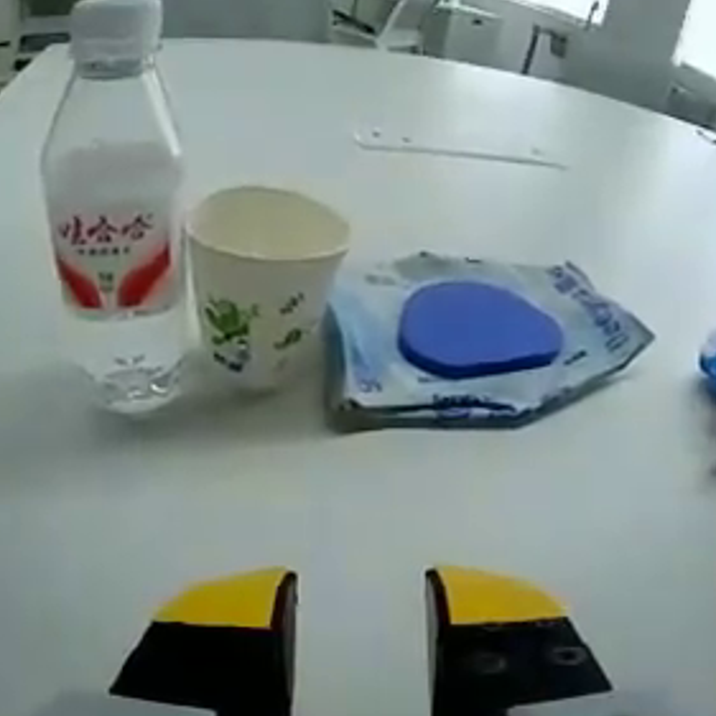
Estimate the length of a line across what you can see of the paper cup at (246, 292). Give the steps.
Actual size ≈ 9.2 cm
Endpoints: (220, 368), (284, 188)
Size in pixels = sqrt((284 - 220)^2 + (368 - 188)^2) = 191 px
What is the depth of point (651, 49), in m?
2.42
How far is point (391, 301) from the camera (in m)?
0.32
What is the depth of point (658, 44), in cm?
236.5
